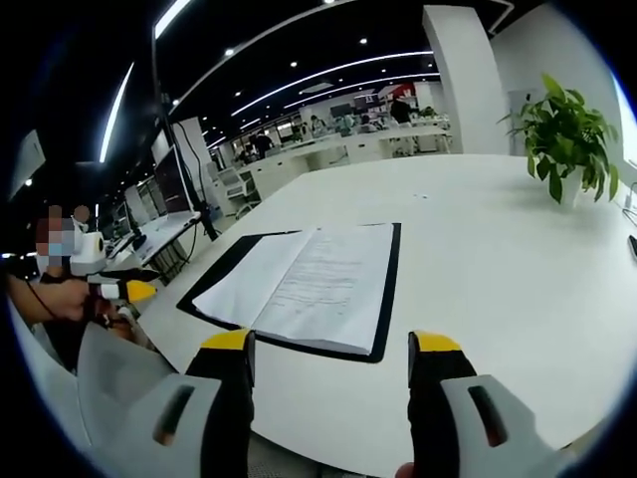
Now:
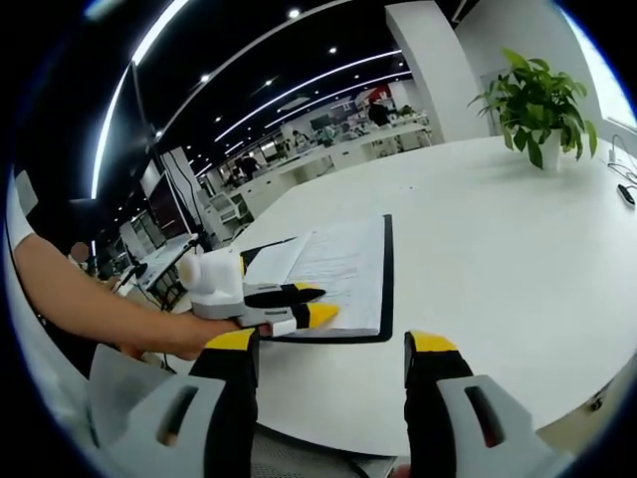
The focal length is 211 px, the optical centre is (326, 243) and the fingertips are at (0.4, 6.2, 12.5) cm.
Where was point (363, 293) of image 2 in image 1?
[360, 306]
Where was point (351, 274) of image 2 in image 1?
[351, 283]
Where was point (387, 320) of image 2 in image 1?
[381, 339]
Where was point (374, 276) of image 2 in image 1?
[374, 289]
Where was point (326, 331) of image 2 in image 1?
[319, 341]
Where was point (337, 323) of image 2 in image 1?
[331, 334]
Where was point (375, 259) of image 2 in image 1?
[378, 271]
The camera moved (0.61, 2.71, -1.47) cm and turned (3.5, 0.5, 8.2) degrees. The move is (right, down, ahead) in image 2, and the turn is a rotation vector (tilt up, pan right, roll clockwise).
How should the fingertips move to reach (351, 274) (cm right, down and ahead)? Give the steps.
In image 1: (351, 283)
Lens distortion: small
Without the rotation = (351, 283) rotated by (-3.5, -0.5, -8.2) degrees = (356, 293)
Shift in y = 293 - 274 = 19 px
Pixels from centre = 293 - 243 = 50 px
Depth = (focal length * move down - pixels from centre * move ahead) / shift = (211 * 2.71 - 50 * (-1.47)) / 19 = (571.81 - (-73.5)) / 19 = 645.31 / 19 = 34.0 cm
Right of the camera = (x - centre x) * depth / focal length = (351 - 326) * 34.0 / 211 = 4.0 cm
Down from the camera = (y - centre y) * depth / focal length = (274 - 243) * 34.0 / 211 = 5.0 cm
Offset = (right, down, depth) - fingertips = (4.0, 5.0, 34.0) - (0.4, 6.2, 12.5) = (3.6, -1.2, 21.5) cm
Is that point where the fingertips would close? no
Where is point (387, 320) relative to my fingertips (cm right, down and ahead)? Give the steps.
In image 1: (381, 339)
Lens distortion: too large to triangulate
Estimated depth: about 24.1 cm
Right of the camera: about 7.5 cm
Down from the camera: about 9.5 cm
Offset = (right, down, depth) - fingertips = (7.5, 9.5, 24.1) - (0.4, 6.2, 12.5) = (7.1, 3.3, 11.6) cm
Is that point where the fingertips would close? no
